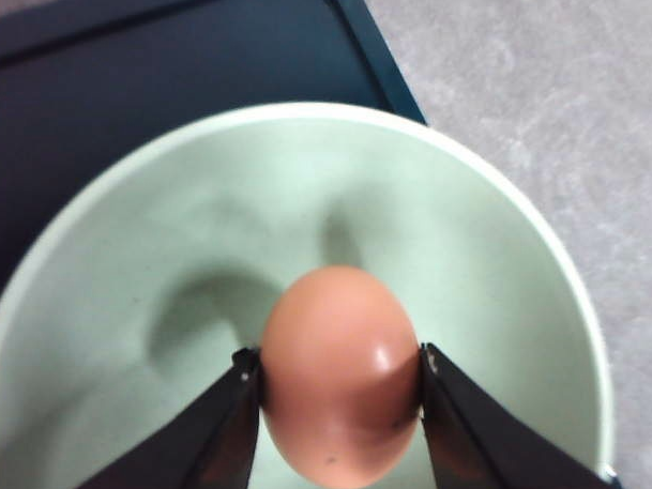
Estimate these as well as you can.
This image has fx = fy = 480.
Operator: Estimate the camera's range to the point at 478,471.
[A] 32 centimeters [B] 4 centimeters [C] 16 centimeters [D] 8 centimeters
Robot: D
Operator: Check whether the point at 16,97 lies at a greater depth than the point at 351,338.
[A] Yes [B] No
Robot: A
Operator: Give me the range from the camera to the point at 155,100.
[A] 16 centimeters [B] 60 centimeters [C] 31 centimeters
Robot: A
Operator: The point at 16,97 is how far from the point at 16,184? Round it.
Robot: 3 centimeters
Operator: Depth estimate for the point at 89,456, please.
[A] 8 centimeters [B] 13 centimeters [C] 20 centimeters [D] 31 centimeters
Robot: B
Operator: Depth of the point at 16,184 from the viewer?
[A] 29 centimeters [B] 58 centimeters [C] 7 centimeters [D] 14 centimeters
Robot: D
